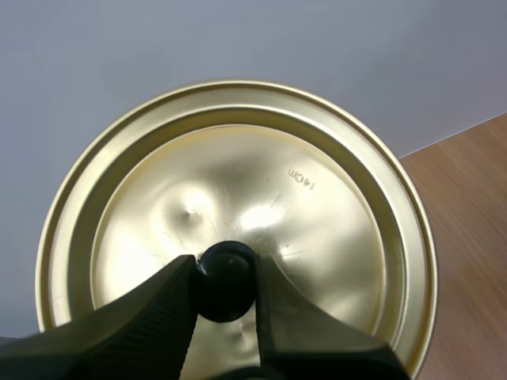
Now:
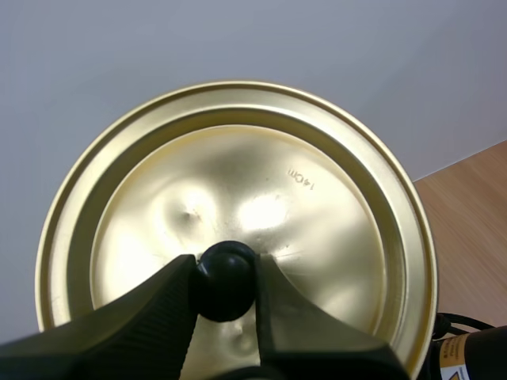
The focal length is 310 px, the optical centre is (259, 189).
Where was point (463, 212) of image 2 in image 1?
[478, 178]
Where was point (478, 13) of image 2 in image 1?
out of view
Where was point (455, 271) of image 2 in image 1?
[466, 240]
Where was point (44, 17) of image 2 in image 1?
out of view
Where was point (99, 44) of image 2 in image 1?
out of view
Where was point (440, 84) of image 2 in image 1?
[470, 28]
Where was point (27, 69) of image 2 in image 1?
out of view
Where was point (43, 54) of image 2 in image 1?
out of view
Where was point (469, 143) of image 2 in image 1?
[490, 104]
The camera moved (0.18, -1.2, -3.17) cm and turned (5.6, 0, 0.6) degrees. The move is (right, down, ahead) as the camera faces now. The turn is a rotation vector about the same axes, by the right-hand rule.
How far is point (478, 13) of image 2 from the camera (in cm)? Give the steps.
Match in image 1: out of view, so can't triangulate
Depth by eye: about 28.6 cm
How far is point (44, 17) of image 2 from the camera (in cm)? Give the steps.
Match in image 1: out of view, so can't triangulate
Depth by eye: about 18.7 cm
